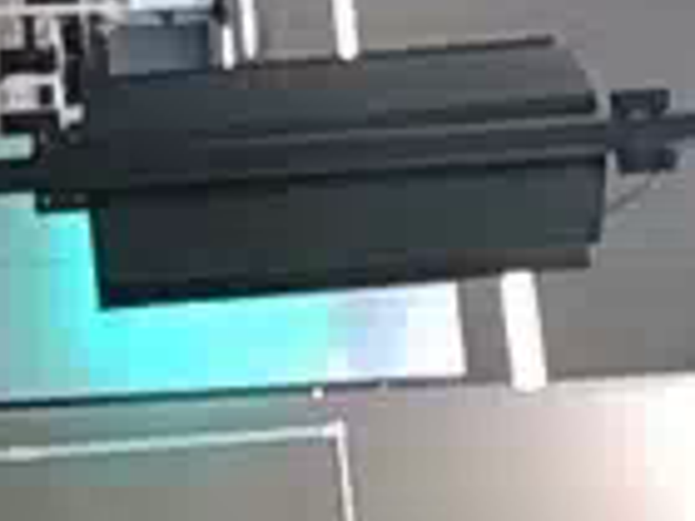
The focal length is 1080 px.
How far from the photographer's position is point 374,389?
2.20 meters

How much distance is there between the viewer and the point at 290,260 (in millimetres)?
1533

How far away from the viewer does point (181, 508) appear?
207.5 centimetres

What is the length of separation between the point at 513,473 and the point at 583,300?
158.0 centimetres

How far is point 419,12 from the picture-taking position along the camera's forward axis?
5.25m

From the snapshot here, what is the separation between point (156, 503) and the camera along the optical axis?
2067 mm

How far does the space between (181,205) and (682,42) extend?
6.632 feet

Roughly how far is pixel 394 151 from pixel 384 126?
36 mm

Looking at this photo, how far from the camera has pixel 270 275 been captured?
1542mm

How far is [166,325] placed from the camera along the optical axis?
2.12 metres

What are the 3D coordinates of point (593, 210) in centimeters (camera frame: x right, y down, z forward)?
(32.3, -7.1, 160.4)

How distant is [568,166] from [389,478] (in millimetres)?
832

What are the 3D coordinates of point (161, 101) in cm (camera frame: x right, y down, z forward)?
(-25.8, -21.9, 147.2)

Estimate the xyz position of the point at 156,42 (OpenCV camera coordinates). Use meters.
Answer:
(-1.548, -1.772, 8.599)

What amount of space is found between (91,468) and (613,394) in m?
1.01

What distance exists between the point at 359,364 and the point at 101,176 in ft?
3.04

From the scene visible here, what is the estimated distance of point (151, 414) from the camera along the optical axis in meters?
2.12

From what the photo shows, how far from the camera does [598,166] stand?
1.57m
